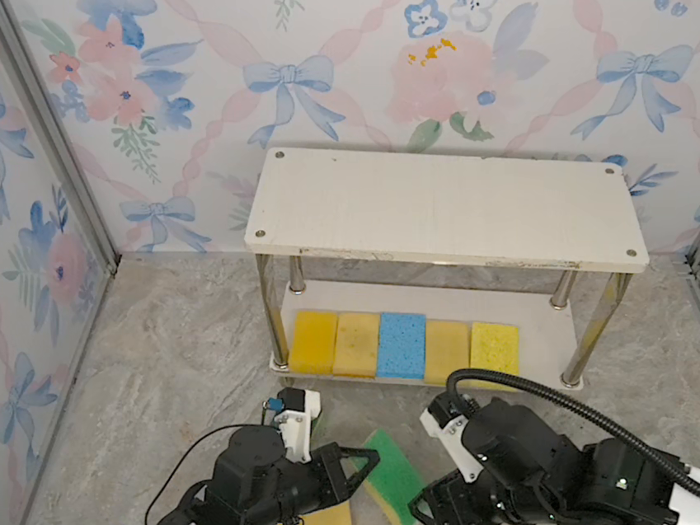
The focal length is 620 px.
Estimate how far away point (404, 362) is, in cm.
97.9
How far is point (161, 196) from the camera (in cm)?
115.6
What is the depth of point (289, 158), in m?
0.870
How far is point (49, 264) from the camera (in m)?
1.057
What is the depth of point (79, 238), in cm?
117.2
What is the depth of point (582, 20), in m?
0.913
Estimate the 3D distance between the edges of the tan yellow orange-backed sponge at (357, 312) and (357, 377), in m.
0.115
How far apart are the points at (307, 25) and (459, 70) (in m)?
0.246
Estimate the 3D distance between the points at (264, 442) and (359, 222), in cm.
31.1
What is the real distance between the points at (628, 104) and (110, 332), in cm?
98.3
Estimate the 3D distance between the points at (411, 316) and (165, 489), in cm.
50.6
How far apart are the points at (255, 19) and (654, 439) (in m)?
0.894
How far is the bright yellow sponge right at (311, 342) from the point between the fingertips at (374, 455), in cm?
26.1
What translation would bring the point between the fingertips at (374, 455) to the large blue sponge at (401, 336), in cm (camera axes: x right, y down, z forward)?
4.5, -14.5, 22.8
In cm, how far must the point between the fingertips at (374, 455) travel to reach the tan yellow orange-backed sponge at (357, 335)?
26.6
